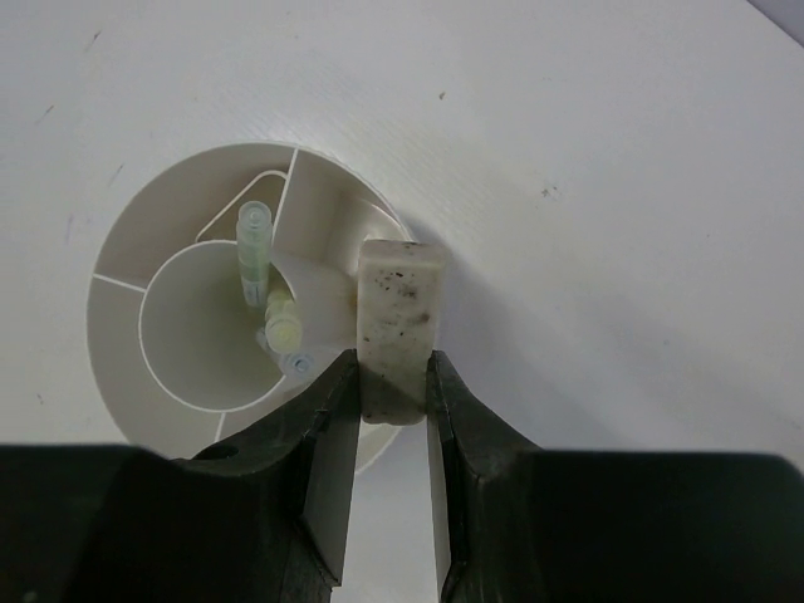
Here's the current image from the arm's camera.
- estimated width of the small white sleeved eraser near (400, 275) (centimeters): 2.0
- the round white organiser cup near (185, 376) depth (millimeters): 186
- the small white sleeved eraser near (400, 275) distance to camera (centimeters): 12.1
